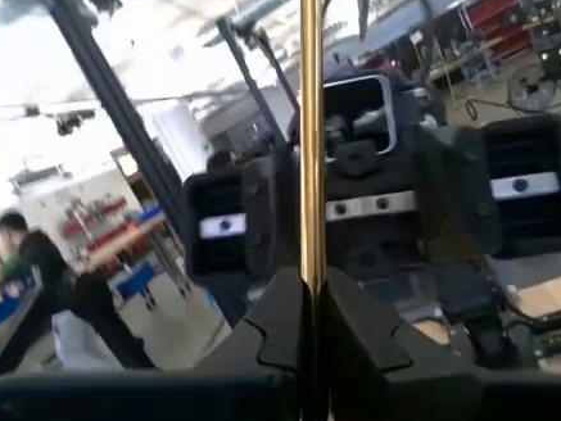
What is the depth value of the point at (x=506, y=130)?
0.6 ft.

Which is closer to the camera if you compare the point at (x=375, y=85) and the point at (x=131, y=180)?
The point at (x=375, y=85).

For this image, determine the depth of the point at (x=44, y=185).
16.1 ft.

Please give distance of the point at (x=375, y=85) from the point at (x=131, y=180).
18.1 ft.

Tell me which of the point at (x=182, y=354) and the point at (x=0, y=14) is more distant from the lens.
The point at (x=182, y=354).

